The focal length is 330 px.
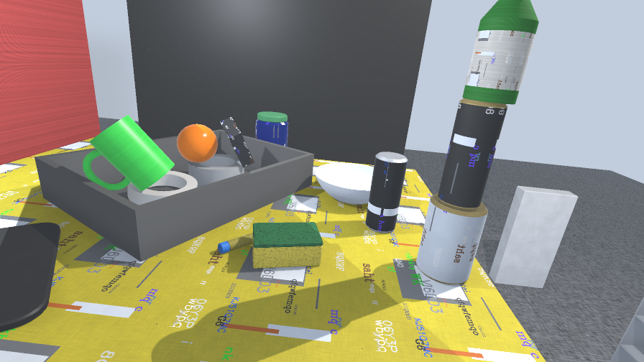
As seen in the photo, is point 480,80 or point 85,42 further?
point 85,42

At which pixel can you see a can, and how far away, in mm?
(450, 241), 425 mm

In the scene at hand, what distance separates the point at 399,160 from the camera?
1.723 ft

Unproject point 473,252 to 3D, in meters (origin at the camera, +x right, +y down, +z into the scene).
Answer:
(0.200, 0.095, 0.434)

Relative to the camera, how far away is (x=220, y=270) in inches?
17.00

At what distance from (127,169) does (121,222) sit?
0.291ft

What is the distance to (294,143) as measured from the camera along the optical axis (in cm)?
119.5

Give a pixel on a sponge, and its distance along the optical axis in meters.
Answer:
(286, 245), 0.437 meters

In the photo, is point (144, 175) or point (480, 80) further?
point (144, 175)

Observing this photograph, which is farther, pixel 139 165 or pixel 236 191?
pixel 236 191

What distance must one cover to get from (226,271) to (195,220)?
4.26 inches

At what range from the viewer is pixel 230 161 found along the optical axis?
729 millimetres

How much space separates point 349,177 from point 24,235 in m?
0.57

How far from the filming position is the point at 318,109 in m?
1.15

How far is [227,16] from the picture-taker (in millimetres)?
1065

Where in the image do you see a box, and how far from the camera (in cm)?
(237, 141), 64.5 cm

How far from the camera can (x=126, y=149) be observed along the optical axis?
47.3 cm

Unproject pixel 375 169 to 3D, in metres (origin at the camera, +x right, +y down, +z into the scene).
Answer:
(0.089, -0.020, 0.545)

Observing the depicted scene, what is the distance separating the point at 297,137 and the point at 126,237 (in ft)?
2.63

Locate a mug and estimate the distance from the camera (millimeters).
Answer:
(128,156), 476 millimeters

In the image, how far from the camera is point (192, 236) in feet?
1.63
